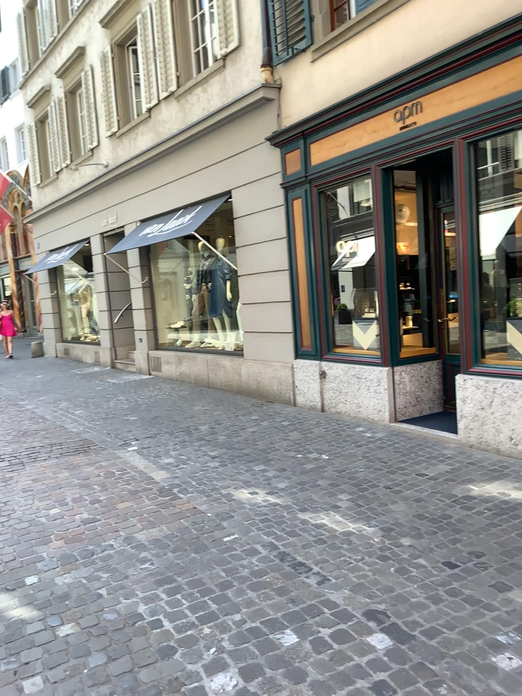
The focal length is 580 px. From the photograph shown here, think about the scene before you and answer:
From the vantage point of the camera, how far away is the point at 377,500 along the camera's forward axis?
4188 mm

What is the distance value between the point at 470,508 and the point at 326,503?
0.98 meters

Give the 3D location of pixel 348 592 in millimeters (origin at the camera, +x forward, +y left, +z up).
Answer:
(2951, -437, -1254)

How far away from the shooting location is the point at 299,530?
3752 mm

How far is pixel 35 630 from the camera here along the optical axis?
278 centimetres

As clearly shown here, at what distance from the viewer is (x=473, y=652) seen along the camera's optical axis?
245 centimetres

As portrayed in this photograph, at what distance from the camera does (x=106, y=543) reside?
367 cm

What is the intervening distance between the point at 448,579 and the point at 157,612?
1.51 metres

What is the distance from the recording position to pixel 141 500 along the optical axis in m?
4.44

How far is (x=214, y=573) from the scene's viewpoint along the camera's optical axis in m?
3.21

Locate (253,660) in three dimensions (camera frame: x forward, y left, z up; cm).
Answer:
(246, 4, -133)

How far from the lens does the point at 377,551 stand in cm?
339

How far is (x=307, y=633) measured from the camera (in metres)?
2.62

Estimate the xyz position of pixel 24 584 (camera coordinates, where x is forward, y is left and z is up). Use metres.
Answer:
(3.24, 1.33, -1.33)
